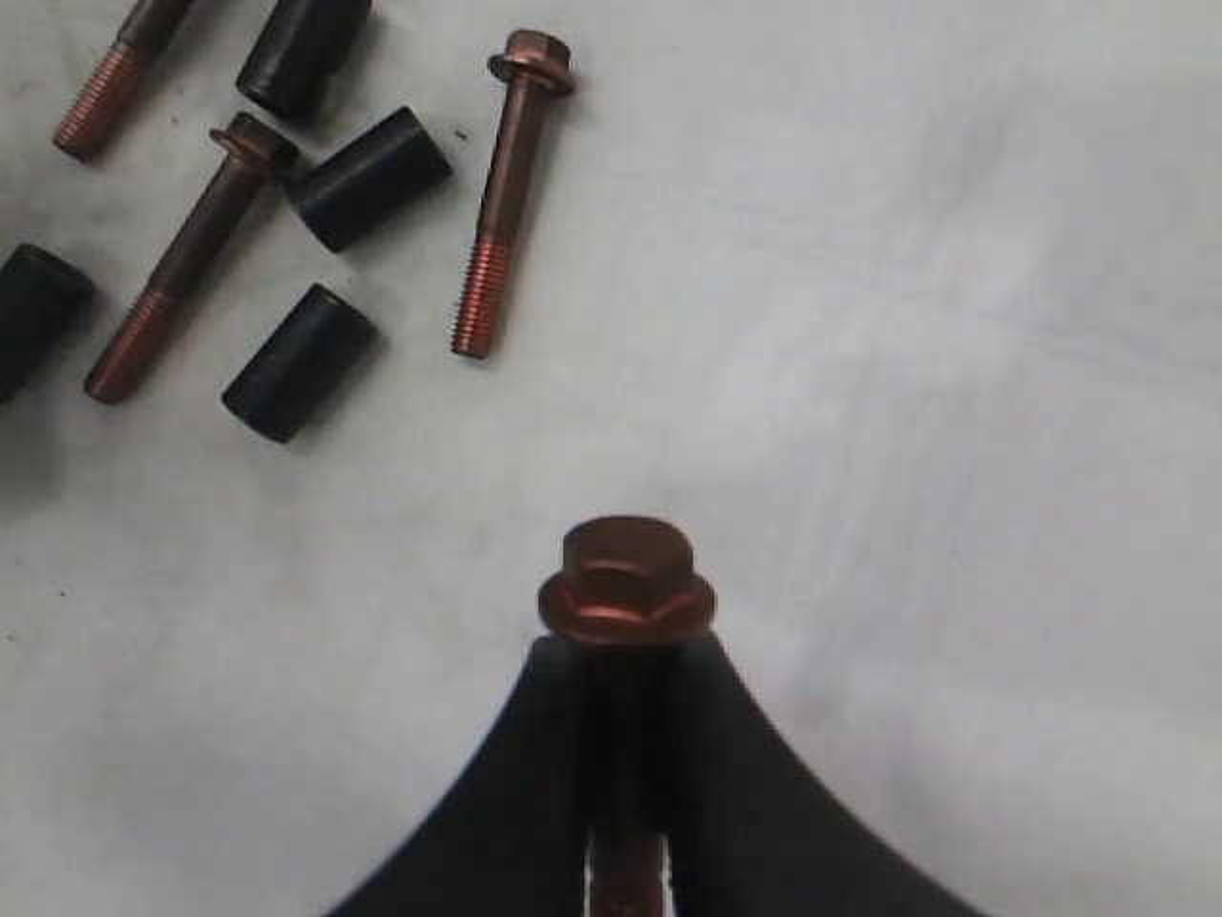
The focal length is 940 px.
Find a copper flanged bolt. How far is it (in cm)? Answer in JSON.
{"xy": [631, 591], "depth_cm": 9.9}
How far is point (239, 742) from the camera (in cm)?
21.6
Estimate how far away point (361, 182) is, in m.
0.203
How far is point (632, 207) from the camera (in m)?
0.212
